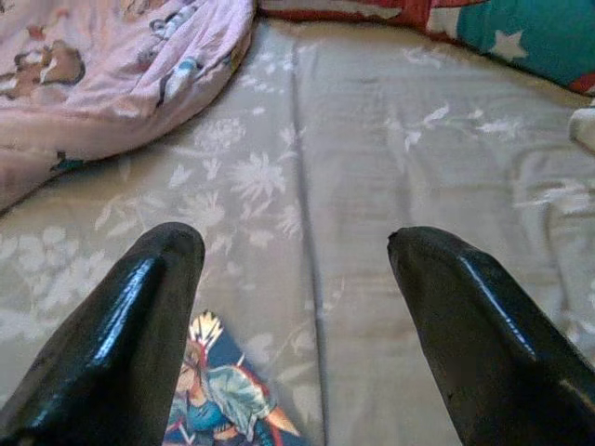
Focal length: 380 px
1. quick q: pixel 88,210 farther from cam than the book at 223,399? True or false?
true
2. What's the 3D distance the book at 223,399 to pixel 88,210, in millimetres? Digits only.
311
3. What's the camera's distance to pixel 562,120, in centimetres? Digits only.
56.8
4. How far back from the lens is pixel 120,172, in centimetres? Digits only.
52.7
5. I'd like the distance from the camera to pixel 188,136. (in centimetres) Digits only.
57.7
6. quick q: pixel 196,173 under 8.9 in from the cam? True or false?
false
